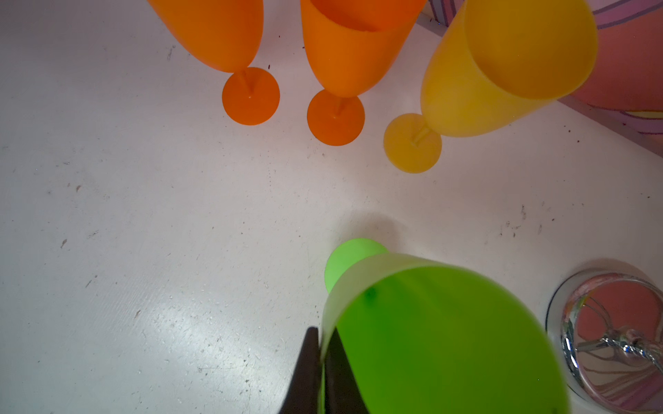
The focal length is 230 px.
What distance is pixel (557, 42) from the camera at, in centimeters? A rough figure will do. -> About 15 centimetres.
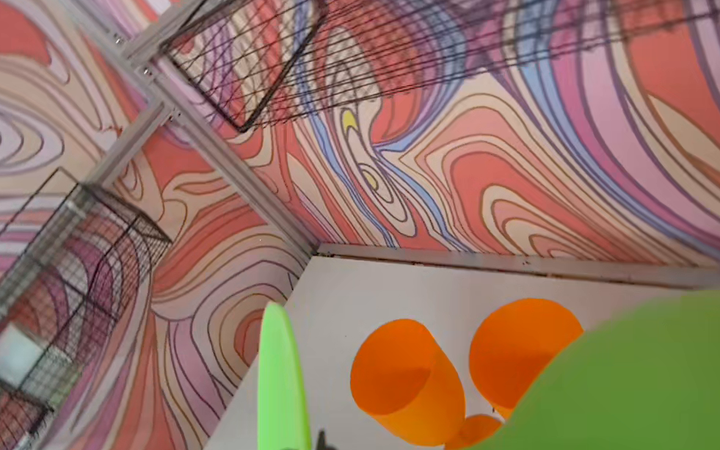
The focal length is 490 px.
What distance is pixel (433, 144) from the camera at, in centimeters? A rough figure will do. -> About 60 centimetres.
